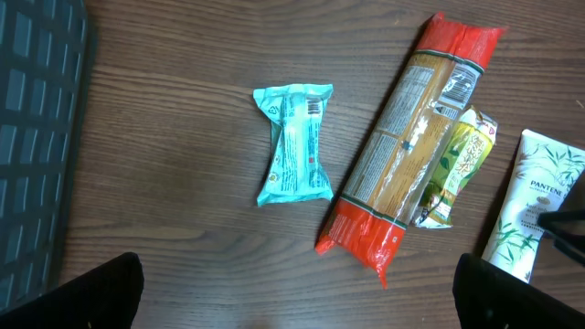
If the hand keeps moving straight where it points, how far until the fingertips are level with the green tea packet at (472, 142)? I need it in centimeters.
22.0 cm
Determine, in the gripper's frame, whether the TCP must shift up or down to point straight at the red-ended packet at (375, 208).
Down
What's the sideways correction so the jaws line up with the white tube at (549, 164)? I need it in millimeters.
Right by 299 mm
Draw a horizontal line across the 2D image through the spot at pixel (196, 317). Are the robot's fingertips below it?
No
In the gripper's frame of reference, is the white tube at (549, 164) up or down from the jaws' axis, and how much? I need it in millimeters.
Down by 78 mm
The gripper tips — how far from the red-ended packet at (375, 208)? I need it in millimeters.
220 mm
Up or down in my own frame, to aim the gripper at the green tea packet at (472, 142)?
Down
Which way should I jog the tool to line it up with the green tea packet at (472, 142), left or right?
Right
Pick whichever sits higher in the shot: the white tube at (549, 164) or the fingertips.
The white tube at (549, 164)
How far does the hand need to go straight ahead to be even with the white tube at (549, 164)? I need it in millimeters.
238 mm
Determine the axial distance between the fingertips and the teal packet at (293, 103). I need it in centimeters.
22.9 cm
